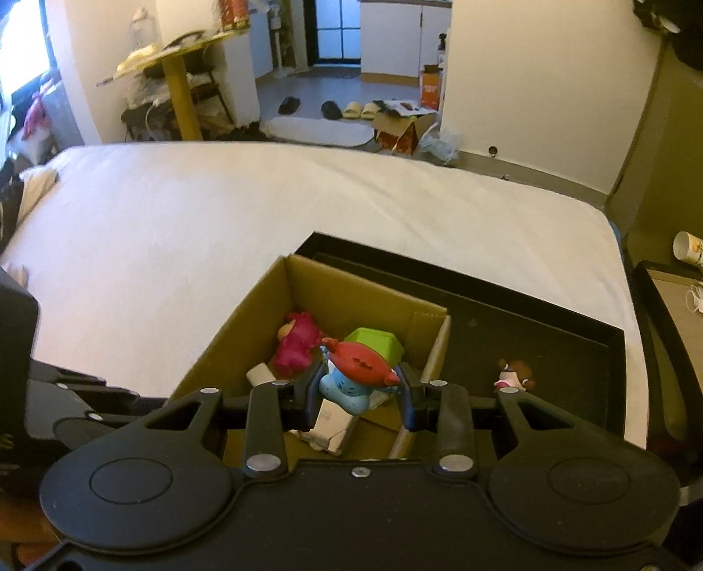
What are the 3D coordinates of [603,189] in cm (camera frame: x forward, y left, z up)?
(122.6, -118.0, 48.9)

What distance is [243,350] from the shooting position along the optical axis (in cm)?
25.8

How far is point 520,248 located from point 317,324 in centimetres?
29.6

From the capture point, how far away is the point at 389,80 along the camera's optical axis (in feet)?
7.288

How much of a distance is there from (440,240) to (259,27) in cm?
283.3

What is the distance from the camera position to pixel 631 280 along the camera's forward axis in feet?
1.377

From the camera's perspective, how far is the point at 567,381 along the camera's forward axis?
0.957 ft

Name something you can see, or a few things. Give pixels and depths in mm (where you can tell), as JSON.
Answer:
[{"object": "tipped cup", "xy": [688, 248]}, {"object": "yellow table", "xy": [176, 75], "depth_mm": 779}, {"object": "side table", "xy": [677, 308]}, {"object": "red cap", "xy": [356, 374], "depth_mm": 109}]

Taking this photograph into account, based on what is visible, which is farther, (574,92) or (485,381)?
(574,92)

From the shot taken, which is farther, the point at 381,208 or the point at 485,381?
the point at 381,208

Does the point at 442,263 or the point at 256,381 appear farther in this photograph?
the point at 442,263

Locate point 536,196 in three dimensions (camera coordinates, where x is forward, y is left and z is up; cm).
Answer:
(49.8, -30.4, 16.2)

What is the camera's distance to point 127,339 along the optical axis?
12.97 inches

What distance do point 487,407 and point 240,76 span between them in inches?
76.80

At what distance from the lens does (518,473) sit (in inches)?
1.95

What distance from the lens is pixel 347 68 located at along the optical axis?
8.369 feet

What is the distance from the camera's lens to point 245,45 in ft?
4.499

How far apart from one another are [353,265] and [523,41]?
126.4cm
